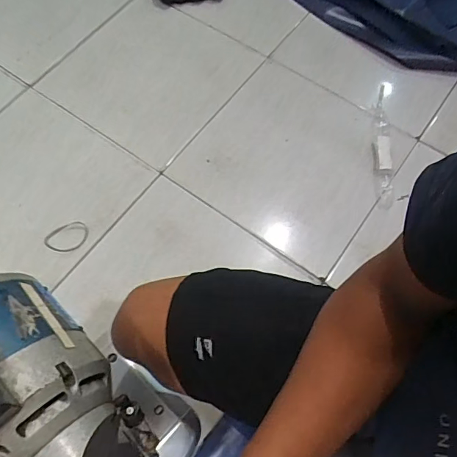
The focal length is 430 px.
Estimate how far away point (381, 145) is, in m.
0.93
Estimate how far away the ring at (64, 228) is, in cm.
85.0
